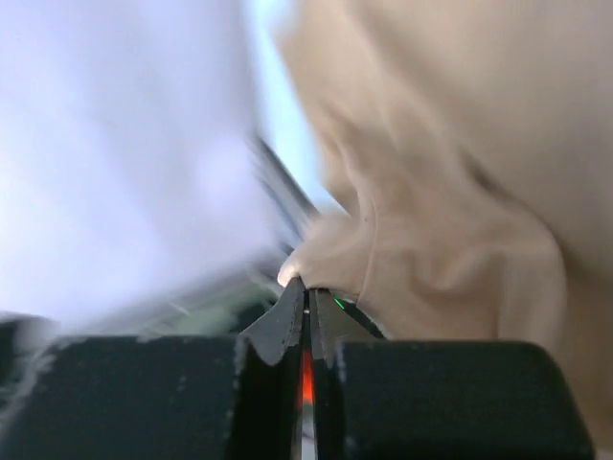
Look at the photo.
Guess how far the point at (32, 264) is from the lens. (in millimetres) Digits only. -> 572
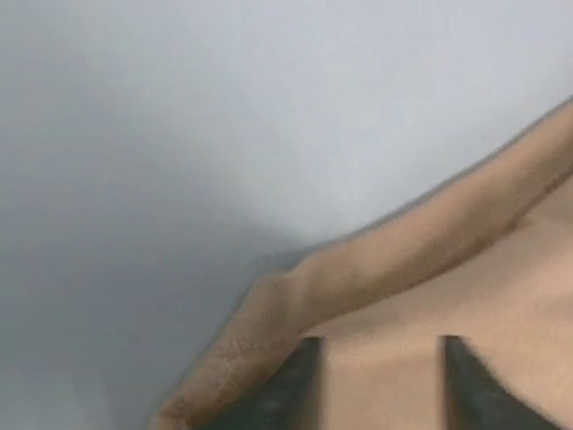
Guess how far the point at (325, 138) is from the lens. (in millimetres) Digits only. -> 147
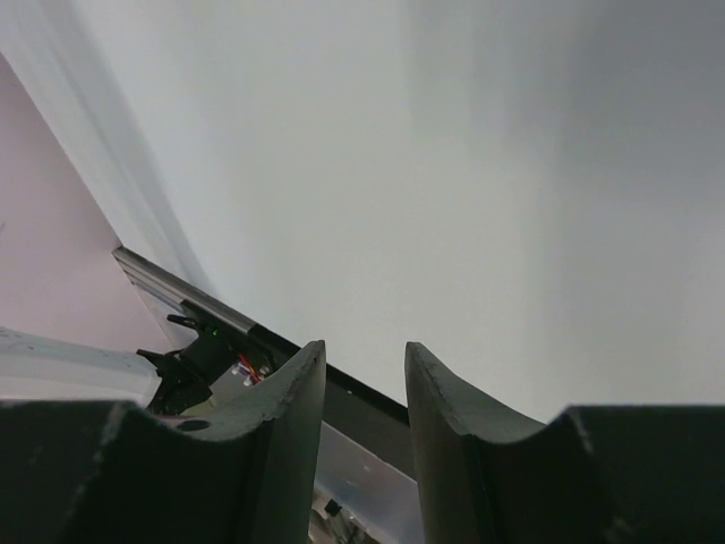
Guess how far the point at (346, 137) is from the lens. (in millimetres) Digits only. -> 268
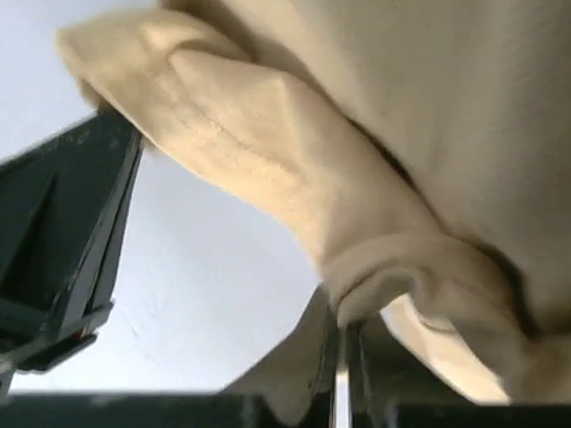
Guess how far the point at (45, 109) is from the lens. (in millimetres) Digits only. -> 459
